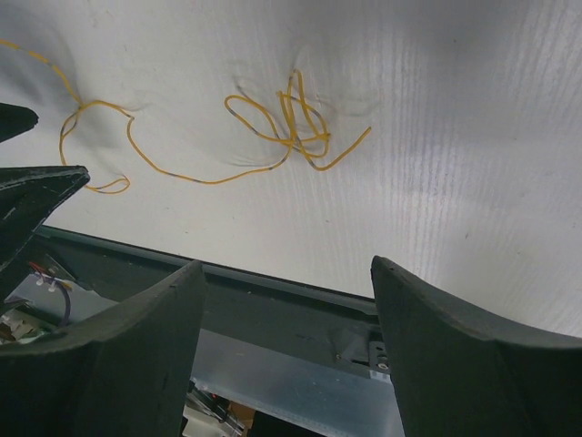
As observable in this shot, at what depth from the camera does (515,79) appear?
127mm

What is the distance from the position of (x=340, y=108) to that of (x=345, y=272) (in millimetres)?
135

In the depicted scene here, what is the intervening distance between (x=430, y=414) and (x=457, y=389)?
2.1cm

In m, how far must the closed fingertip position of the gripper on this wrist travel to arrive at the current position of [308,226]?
0.087

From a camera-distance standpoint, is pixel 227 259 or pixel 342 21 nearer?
pixel 342 21

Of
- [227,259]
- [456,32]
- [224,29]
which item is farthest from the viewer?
[227,259]

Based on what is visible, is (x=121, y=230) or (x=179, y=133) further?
(x=121, y=230)

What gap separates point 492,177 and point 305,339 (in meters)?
0.266

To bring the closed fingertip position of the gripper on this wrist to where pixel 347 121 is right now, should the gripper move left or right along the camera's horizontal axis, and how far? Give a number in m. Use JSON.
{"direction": "right", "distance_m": 0.027}

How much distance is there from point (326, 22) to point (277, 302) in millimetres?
251

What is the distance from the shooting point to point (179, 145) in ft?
0.715

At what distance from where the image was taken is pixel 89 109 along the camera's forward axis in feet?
0.729

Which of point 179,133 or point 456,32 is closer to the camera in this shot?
point 456,32

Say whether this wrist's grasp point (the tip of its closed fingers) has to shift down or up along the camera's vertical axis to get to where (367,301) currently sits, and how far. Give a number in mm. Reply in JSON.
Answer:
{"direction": "down", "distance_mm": 45}

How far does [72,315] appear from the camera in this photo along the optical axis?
28.84 inches

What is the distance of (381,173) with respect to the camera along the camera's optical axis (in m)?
0.181

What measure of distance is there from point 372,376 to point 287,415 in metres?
0.424

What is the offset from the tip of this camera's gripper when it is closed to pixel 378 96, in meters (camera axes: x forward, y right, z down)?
(0.001, 0.038, -0.071)

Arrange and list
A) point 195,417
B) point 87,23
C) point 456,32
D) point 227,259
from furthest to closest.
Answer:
point 195,417, point 227,259, point 87,23, point 456,32

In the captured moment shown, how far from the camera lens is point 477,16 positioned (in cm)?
11.7

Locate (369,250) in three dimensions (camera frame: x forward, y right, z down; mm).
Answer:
(231, 51, 18)

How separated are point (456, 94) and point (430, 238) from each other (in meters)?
0.089

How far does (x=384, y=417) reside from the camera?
1.598ft

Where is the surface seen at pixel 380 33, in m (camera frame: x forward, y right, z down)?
(0.131, 0.033, -0.071)

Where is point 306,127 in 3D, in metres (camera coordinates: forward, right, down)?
(0.175, 0.007, -0.048)

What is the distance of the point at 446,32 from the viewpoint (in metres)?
0.124

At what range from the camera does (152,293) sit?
0.105 m
